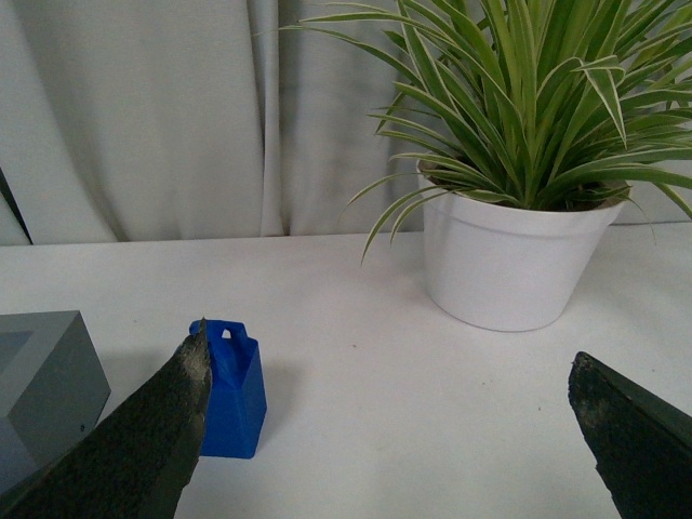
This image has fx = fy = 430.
I'd like to know which is nearer the camera: the surface at (x=546, y=68) or the surface at (x=539, y=361).
Answer:
surface at (x=546, y=68)
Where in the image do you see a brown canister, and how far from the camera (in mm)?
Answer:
not in the image
